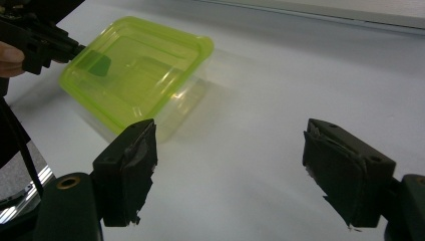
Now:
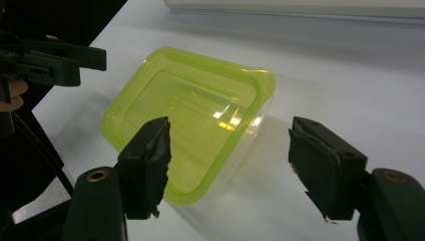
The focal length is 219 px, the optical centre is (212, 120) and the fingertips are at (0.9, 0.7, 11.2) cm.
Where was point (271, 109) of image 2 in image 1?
[210, 75]
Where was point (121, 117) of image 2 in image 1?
[81, 73]
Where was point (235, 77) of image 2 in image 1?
[184, 44]
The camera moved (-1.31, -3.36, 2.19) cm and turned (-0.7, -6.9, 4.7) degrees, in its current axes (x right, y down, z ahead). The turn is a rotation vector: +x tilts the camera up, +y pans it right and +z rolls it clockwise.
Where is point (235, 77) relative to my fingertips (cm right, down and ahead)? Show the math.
Match in image 1: (184, 44)
Lens distortion: small
Corrected for the turn = (184, 44) rotated by (0.7, 6.9, -4.7) degrees = (204, 43)
Shift in y = 43 - 77 = -34 px
Pixels from centre = 43 - 120 = -77 px
Depth = (focal length * move down - pixels from centre * move ahead) / shift = (219 * (-3.36) - (-77) * 2.19) / (-34) = (-735.84 - (-168.63)) / (-34) = -567.21 / (-34) = 16.7 cm
Right of the camera = (x - centre x) * depth / focal length = (235 - 212) * 16.7 / 219 = 1.8 cm
Down from the camera = (y - centre y) * depth / focal length = (77 - 120) * 16.7 / 219 = -3.3 cm
Offset = (right, down, depth) - fingertips = (1.8, -3.3, 16.7) - (0.9, 0.7, 11.2) = (0.9, -4.0, 5.5) cm
Would the fingertips close on that exact spot? no
